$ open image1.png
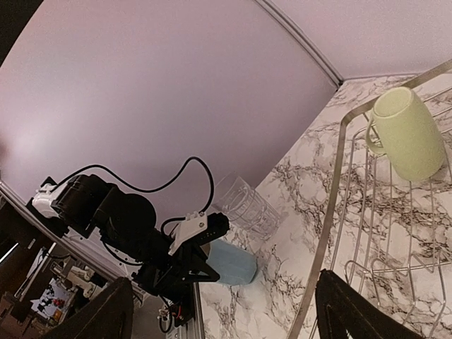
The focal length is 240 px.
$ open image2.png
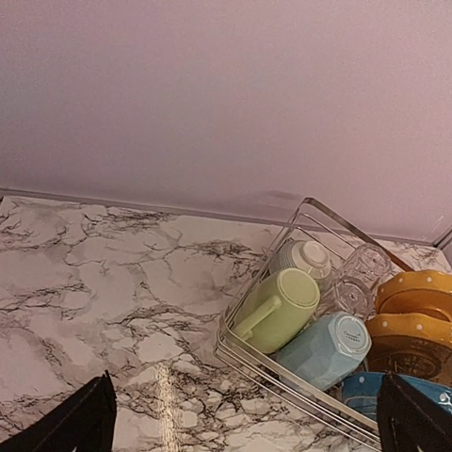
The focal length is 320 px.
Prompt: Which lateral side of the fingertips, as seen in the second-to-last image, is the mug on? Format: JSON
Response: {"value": "right"}

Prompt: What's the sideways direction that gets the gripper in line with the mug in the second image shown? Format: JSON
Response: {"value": "right"}

